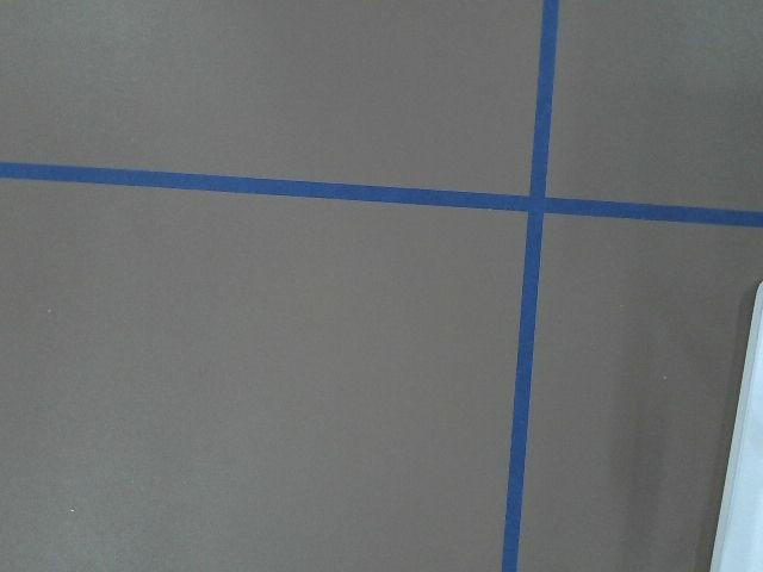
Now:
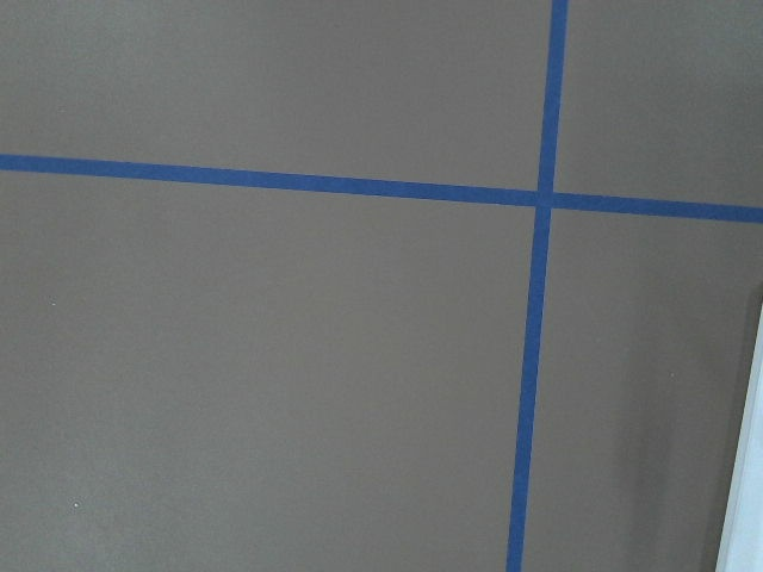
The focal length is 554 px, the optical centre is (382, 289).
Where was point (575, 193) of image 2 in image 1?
[567, 198]
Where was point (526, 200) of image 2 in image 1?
[518, 205]
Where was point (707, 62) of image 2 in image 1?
[697, 67]
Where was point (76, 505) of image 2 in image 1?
[73, 511]
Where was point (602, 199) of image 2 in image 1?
[594, 204]
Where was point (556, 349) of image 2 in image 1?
[549, 353]
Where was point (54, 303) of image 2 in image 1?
[50, 310]
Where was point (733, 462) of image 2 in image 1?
[726, 464]
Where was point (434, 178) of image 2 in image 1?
[427, 183]
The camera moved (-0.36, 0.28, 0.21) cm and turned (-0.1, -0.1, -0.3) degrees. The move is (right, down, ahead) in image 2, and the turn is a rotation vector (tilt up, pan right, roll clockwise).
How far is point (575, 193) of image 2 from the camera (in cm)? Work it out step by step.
Same point in image 1: (567, 198)
Lens distortion: small
With the camera's turn undone = (567, 198) rotated by (0.1, 0.1, 0.3) degrees = (569, 198)
Parallax in x = 569 - 575 = -6 px, too small to triangulate
Depth ≈ 35.3 cm
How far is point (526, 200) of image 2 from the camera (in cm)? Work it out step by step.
Same point in image 1: (518, 205)
Lens distortion: small
With the camera's turn undone = (518, 205) rotated by (0.1, 0.1, 0.3) degrees = (520, 205)
Parallax in x = 520 - 526 = -6 px, too small to triangulate
Depth ≈ 35.4 cm
